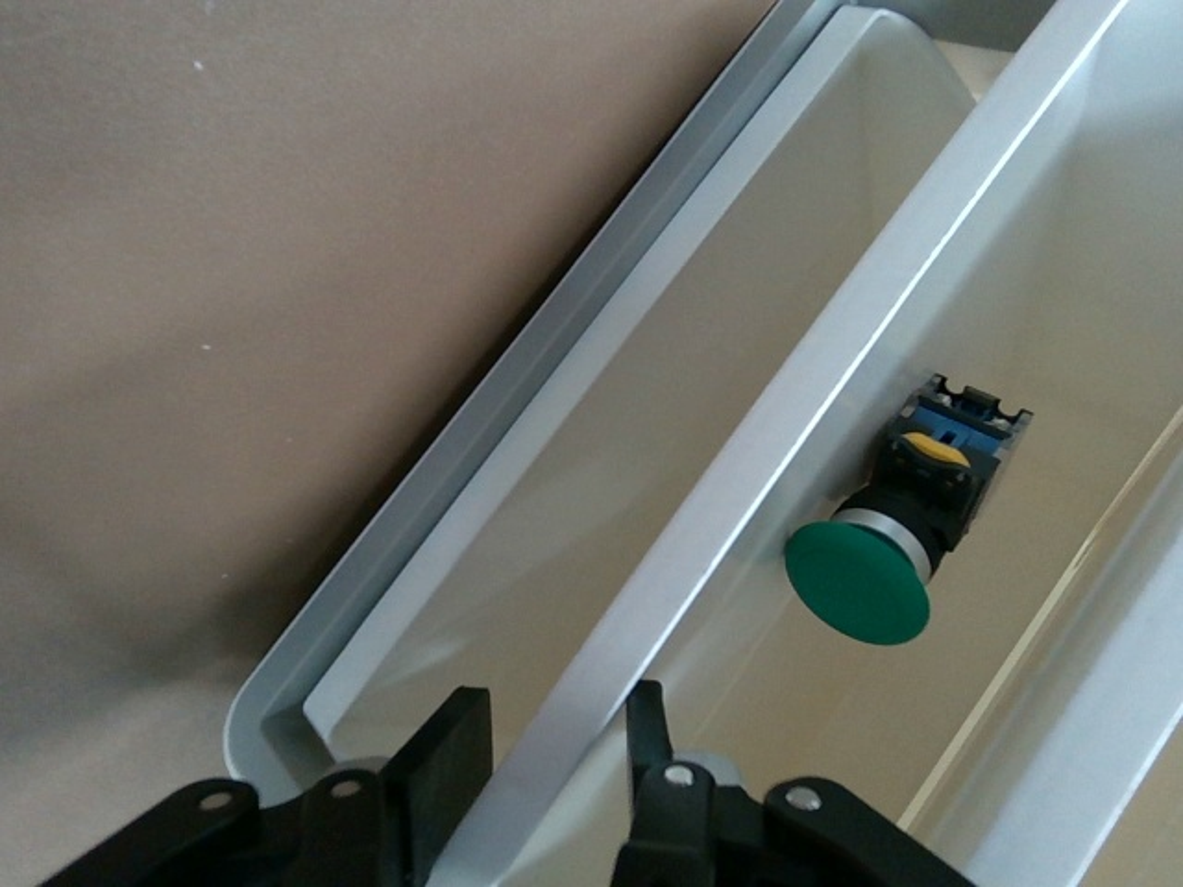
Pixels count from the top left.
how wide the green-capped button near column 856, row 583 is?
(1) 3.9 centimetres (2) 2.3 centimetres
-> 1
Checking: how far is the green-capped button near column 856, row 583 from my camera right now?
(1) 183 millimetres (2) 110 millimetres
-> 1
